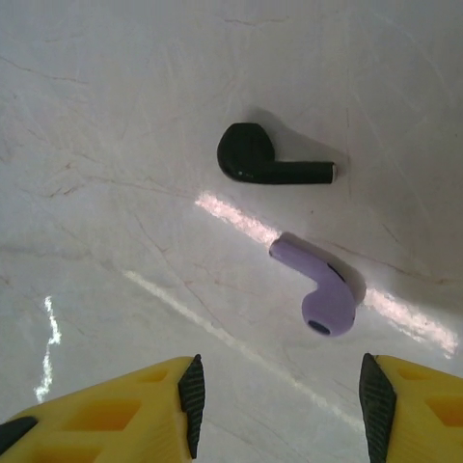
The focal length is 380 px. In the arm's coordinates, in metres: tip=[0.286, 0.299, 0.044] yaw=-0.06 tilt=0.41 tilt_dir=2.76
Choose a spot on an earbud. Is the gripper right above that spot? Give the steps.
Earbud: at (328, 308)
Going straight down, the gripper lands at: (303, 338)
Error right in the picture: about 0.005 m
Error up in the picture: about 0.009 m
Picture right, in the arm's axes = (cos(yaw), sin(yaw)) = (cos(-0.06), sin(-0.06)) = (0.998, -0.060)
Picture up, in the arm's axes = (-sin(yaw), cos(yaw)) = (0.060, 0.998)
Move = error right * picture right + error up * picture up = 0.005 * (0.998, -0.060) + 0.009 * (0.060, 0.998) = (0.006, 0.009) m
Goal = tip + move = (0.286, 0.299) + (0.006, 0.009) = (0.292, 0.308) m
Length of the move = sqrt(0.006^2 + 0.009^2) = 0.011 m
Lined up (within 0.02 m)? 0.011 < 0.02, so yes
